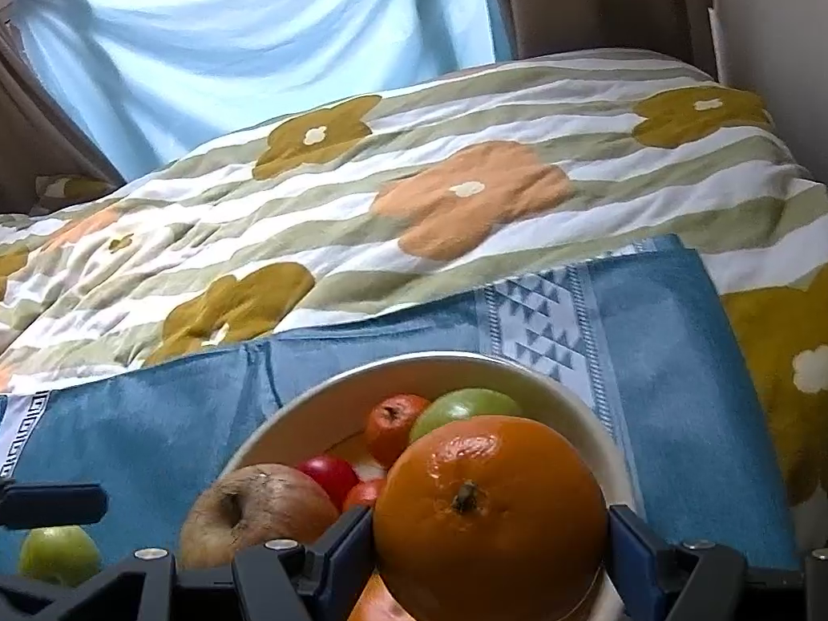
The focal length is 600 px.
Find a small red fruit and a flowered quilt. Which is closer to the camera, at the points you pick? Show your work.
Small red fruit: at (389, 422), depth ≈ 28.1 cm
Flowered quilt: at (367, 204), depth ≈ 87.6 cm
Comparison: 28.1 < 87.6
Answer: small red fruit
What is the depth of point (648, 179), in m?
0.767
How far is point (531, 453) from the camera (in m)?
0.127
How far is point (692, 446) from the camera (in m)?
0.268
